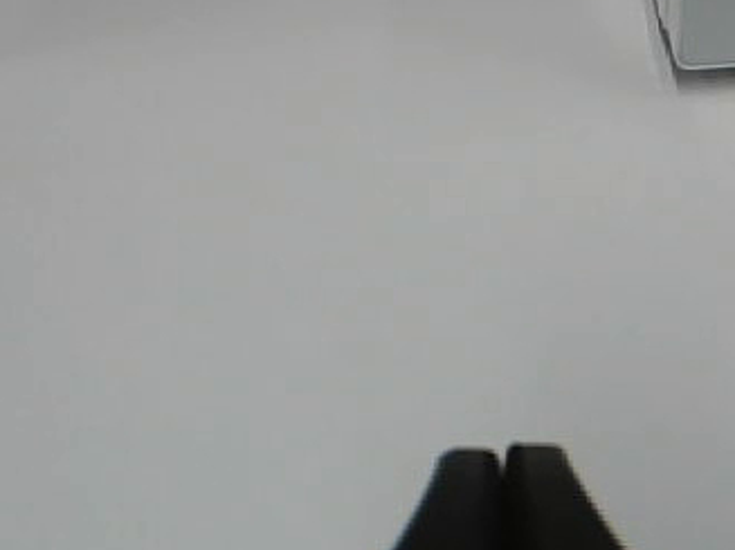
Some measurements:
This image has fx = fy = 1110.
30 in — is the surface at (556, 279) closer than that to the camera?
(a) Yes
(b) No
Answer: a
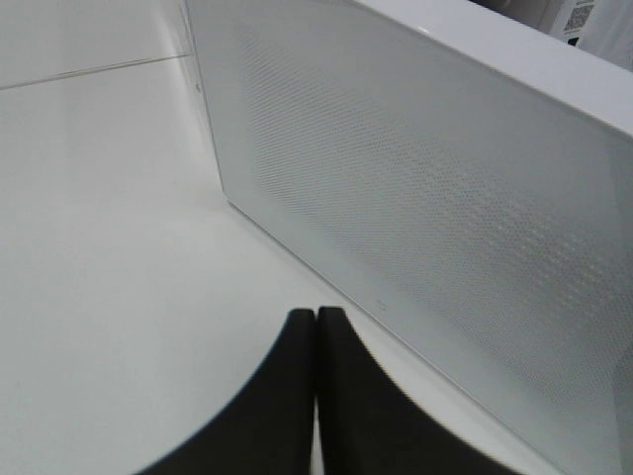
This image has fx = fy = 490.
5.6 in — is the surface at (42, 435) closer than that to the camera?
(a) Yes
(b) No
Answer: b
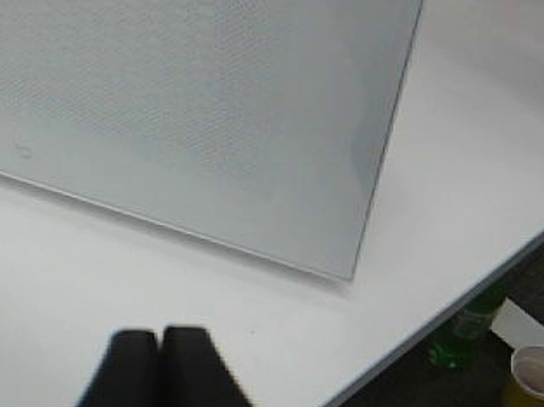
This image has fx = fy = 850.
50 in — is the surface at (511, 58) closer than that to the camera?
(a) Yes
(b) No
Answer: a
